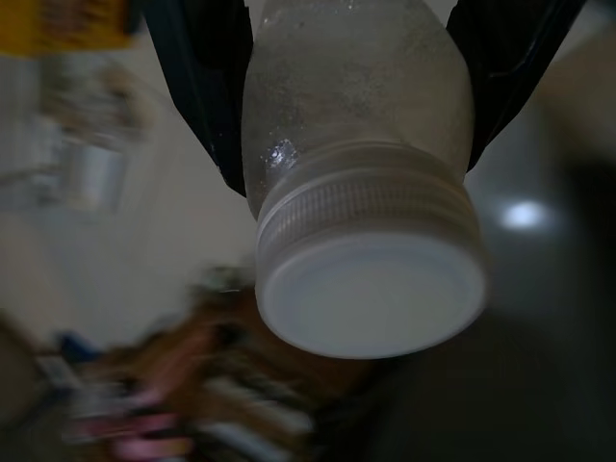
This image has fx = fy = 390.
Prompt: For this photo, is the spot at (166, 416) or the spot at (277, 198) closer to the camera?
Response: I'd say the spot at (277, 198).

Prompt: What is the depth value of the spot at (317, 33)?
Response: Roughly 8.1 cm.

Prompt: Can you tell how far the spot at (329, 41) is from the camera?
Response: Around 8.0 cm.

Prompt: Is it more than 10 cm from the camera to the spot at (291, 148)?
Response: Nope

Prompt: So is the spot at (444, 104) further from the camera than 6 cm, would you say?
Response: Yep

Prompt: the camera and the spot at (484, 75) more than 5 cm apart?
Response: Yep

